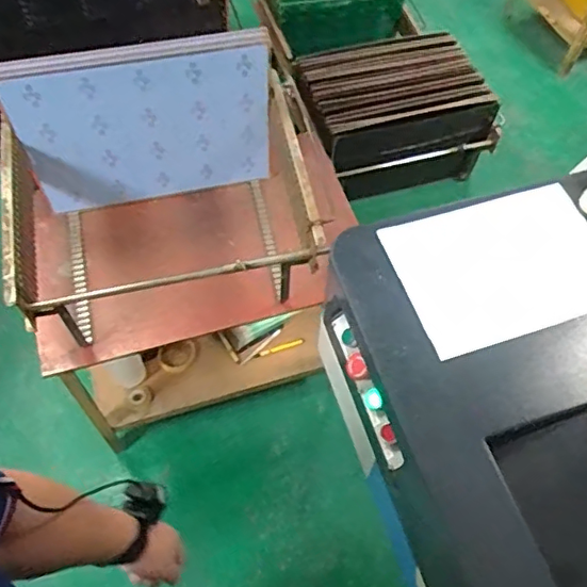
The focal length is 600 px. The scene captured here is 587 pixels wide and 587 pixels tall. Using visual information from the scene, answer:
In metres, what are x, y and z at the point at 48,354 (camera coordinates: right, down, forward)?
(-0.434, 0.108, 1.063)

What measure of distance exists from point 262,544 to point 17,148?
98.8cm

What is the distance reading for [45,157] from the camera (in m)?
1.121

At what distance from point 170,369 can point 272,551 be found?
0.489m

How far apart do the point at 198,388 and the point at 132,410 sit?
0.526 ft

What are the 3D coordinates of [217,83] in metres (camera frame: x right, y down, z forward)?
(-0.130, -0.359, 1.041)

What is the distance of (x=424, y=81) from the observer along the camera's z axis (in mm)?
1802

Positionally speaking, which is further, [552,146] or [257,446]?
[552,146]

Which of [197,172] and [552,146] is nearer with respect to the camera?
[197,172]

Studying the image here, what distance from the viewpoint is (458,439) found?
0.710 metres

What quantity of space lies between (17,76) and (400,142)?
112.5cm

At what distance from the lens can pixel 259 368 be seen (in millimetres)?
1464

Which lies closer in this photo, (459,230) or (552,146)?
(459,230)

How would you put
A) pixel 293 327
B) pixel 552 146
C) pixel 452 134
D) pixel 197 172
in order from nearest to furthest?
1. pixel 197 172
2. pixel 293 327
3. pixel 452 134
4. pixel 552 146

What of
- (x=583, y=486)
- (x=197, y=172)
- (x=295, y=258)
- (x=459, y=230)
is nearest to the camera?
(x=583, y=486)

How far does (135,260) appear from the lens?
1.228 meters

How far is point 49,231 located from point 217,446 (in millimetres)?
695

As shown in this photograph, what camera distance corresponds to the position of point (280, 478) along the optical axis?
1.498 metres

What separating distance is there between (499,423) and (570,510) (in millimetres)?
120

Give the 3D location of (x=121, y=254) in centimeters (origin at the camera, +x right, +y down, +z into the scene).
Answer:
(-35.0, -8.0, 123.2)

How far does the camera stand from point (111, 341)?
107.3 centimetres

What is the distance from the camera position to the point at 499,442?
2.325ft

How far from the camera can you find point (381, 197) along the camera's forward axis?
1906 mm
